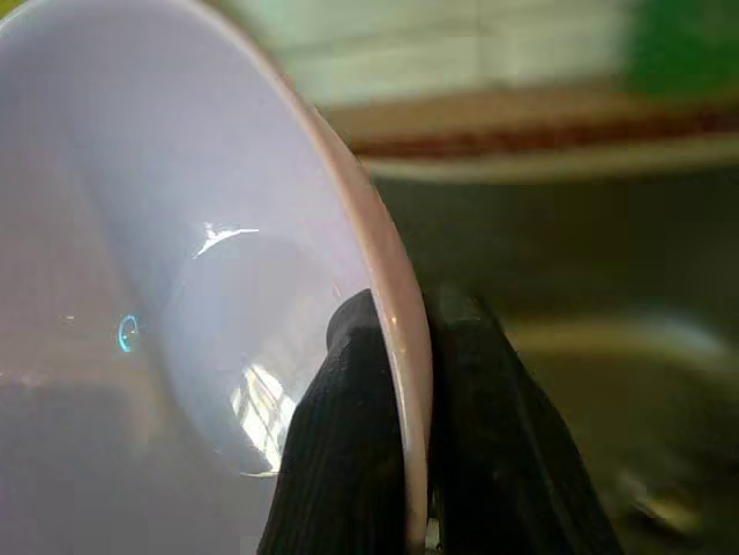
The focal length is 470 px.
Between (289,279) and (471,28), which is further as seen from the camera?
(471,28)

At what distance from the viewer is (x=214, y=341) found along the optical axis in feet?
0.44

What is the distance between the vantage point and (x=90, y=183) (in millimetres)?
123

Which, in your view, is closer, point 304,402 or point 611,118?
point 304,402

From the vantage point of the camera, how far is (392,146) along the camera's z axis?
27.4 cm

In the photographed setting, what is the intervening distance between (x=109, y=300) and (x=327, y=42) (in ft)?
0.78

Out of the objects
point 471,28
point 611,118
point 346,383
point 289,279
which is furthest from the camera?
point 471,28

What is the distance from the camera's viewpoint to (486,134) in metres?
0.26

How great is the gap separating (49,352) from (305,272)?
82 millimetres

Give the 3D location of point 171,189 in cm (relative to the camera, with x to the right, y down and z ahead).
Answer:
(-5.4, -2.2, 12.5)

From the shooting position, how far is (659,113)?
0.783ft

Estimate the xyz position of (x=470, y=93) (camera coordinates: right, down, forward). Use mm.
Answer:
(67, -118, 304)

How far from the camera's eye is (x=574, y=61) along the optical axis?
282 mm

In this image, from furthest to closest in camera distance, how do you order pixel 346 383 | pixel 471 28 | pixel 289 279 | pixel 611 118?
pixel 471 28, pixel 611 118, pixel 289 279, pixel 346 383

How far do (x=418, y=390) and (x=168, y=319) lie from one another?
0.10m

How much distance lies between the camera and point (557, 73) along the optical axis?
28.8 centimetres

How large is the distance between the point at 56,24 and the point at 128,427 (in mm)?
106

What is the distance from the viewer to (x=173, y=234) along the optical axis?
0.13 m

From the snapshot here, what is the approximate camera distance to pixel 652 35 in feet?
0.79

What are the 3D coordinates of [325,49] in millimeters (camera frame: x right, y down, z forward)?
(-29, -148, 308)

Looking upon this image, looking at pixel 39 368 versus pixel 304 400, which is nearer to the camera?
pixel 304 400

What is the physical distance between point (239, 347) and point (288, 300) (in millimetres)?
22

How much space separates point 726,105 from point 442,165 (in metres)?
0.14
